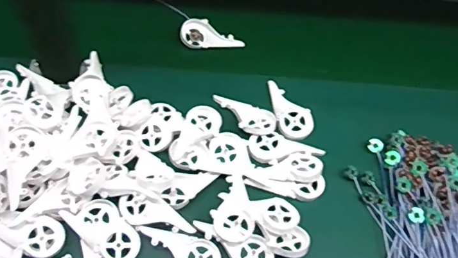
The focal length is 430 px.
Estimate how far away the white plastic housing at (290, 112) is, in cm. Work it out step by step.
Endpoints: (273, 80), (292, 139)
Real size: about 8.3 cm
Apparent size = sqrt((292 - 273)^2 + (139 - 80)^2) = 62 px
Depth = focal length * real size / apparent size = 430 * 8.3 / 62 = 57.6 cm
